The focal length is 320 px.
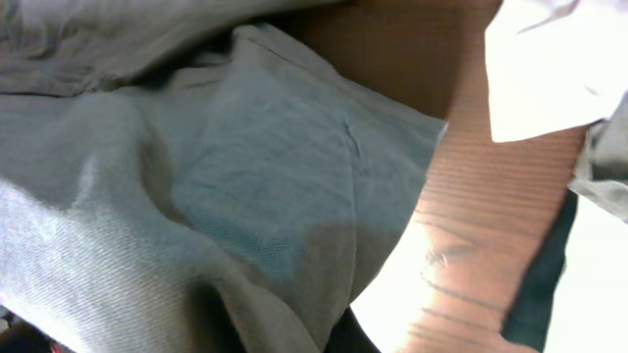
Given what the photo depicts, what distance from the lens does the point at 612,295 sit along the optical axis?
9.02 inches

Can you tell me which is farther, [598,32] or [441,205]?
[441,205]

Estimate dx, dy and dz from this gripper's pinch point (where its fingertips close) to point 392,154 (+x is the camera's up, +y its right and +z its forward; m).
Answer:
(0.051, 0.065, 0.157)

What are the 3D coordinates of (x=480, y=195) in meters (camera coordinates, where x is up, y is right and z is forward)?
(-0.016, 0.134, 0.250)

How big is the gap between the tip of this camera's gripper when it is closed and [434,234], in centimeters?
20.3

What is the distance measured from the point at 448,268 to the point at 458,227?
38 millimetres

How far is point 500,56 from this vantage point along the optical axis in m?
0.219

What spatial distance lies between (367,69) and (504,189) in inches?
5.62

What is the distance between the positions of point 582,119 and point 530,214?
7.5 centimetres

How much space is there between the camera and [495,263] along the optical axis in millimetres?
257

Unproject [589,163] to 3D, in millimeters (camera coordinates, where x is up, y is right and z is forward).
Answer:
(8, 178, 202)

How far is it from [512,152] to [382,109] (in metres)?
0.103

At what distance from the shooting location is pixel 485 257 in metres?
0.259

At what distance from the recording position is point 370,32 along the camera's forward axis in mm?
252

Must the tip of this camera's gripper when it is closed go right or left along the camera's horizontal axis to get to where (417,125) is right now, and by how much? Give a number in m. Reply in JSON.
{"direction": "right", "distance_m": 0.083}

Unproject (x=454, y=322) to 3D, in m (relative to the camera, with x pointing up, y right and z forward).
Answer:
(-0.130, 0.127, 0.278)

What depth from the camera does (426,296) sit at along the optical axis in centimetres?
28.2

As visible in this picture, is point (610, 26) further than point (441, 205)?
No

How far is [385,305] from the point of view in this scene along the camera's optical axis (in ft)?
0.974

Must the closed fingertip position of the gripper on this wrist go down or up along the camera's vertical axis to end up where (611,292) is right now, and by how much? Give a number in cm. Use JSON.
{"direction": "down", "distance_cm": 5.0}

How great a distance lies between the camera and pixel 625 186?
18.5cm

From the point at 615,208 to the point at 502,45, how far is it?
4.98 inches

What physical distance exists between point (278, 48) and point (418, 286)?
0.240m

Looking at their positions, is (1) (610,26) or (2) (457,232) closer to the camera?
(1) (610,26)

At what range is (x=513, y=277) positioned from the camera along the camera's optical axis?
0.255 meters
